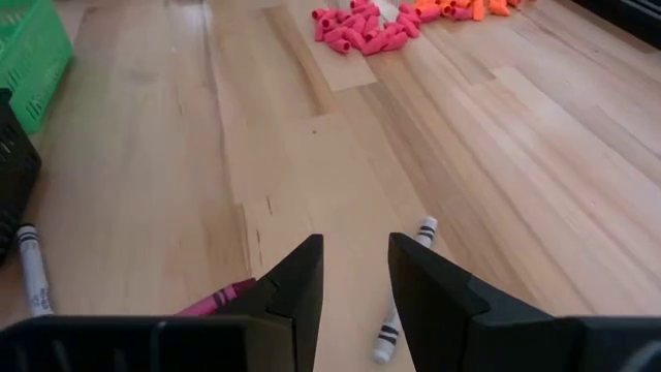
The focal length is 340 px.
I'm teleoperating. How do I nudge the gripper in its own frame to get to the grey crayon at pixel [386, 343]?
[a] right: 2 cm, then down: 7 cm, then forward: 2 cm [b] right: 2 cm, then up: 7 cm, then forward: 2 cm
a
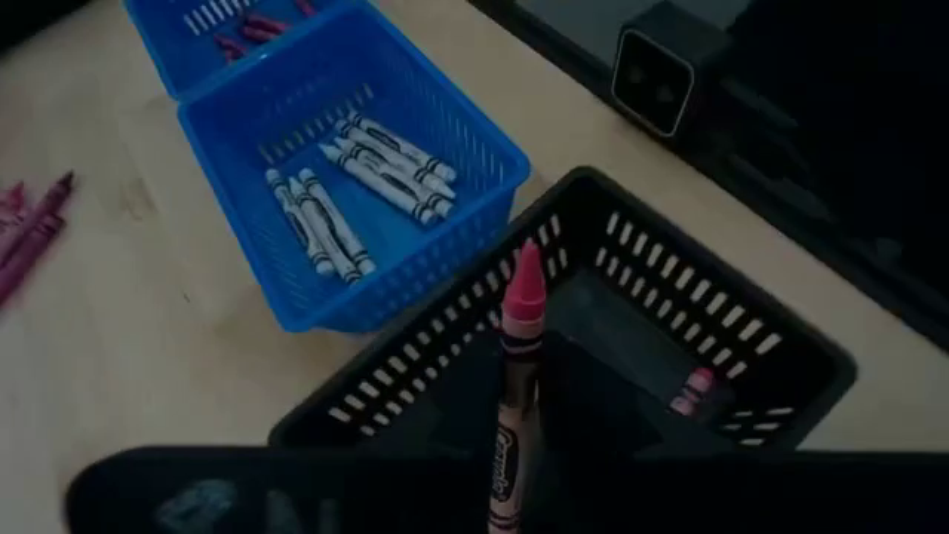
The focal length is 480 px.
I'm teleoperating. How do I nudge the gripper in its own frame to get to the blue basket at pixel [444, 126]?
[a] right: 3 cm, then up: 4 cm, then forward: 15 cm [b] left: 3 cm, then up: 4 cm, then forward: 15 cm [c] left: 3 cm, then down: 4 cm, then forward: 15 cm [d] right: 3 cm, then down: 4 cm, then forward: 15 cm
b
